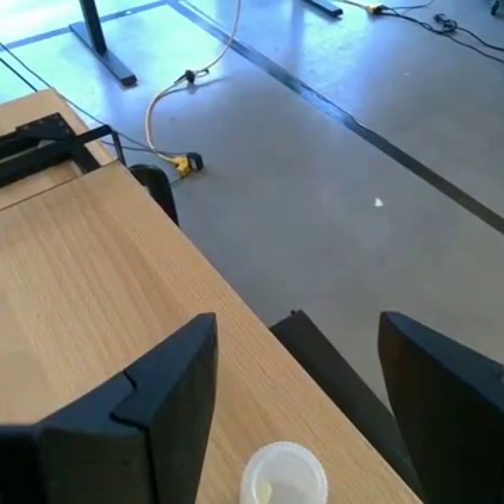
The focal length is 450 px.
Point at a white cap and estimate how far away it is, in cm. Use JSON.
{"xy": [283, 480], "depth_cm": 16.6}
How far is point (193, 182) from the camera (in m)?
1.865
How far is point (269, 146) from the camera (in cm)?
202.6
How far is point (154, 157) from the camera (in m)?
1.965
